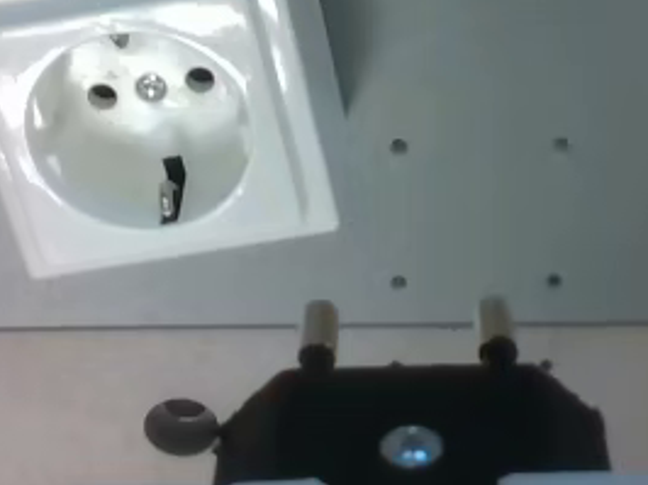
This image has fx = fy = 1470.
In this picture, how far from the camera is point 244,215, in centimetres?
It's about 27.3cm away.
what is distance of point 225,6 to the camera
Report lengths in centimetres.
I'd estimate 25.2cm.
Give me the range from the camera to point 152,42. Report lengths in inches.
About 10.6in from the camera.
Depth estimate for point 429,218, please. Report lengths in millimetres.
Approximately 334mm.
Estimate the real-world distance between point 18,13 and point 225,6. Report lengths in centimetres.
About 3.6cm.
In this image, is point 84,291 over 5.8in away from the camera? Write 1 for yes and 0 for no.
1
